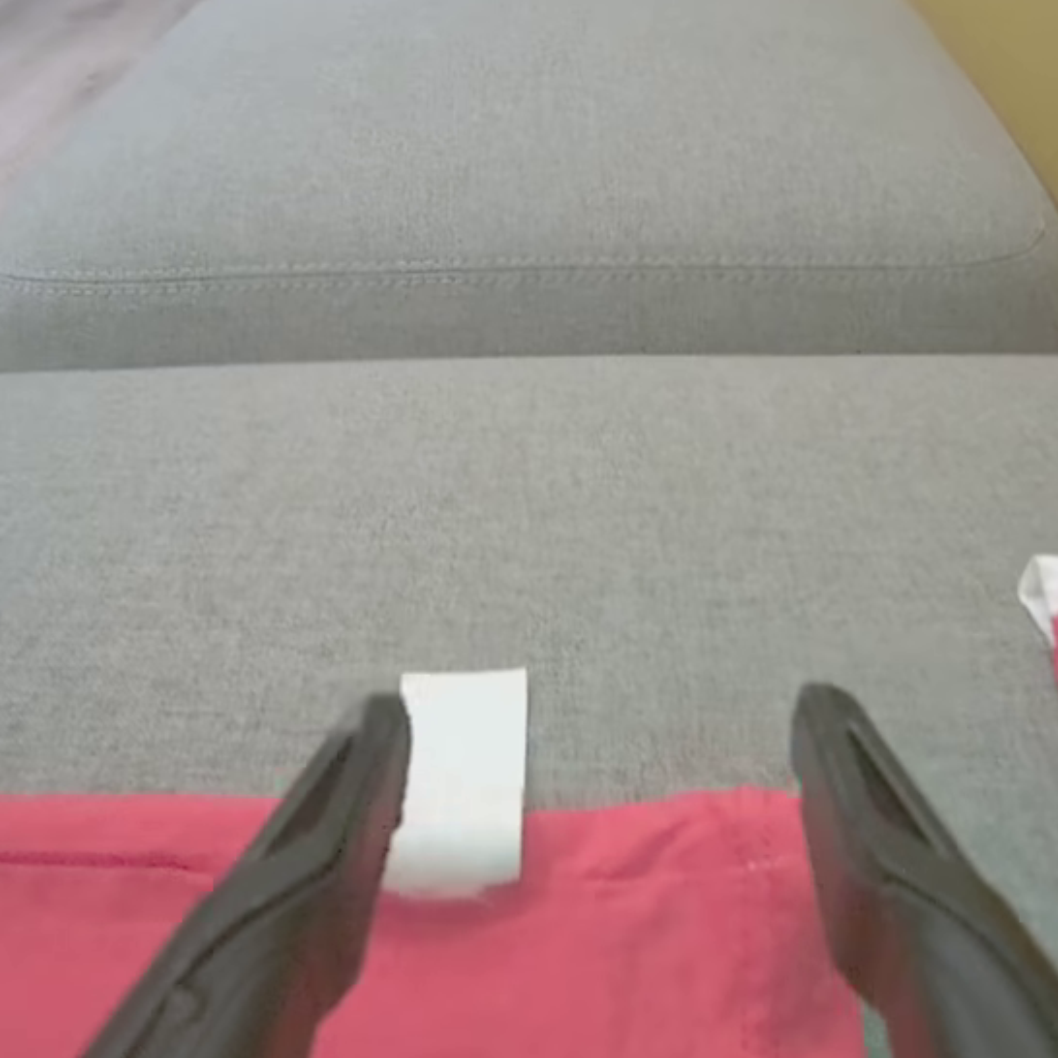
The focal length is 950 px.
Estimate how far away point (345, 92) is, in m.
0.482
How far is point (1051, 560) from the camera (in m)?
0.202
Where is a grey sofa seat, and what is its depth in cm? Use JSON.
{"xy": [562, 113], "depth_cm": 46.2}
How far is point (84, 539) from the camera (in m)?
0.223
